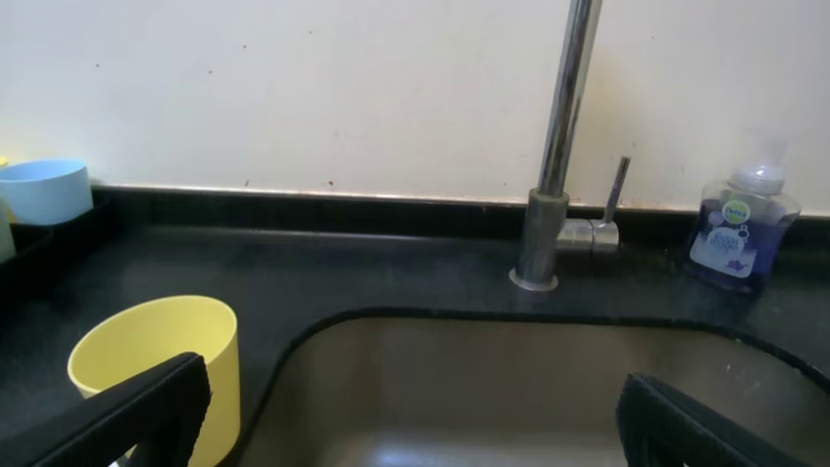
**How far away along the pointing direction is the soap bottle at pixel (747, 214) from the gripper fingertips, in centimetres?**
About 30.2 centimetres

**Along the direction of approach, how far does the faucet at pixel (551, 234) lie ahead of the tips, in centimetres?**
About 27.5 centimetres

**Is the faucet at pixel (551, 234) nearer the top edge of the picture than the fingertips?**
Yes

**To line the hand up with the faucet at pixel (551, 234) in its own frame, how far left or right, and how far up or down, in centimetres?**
12.2 centimetres to the right / 10.9 centimetres down

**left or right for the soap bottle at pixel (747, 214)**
Right

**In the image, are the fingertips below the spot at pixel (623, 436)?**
No

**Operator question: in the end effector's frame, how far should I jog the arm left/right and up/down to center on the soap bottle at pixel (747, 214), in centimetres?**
31.7 centimetres to the right / 10.0 centimetres down

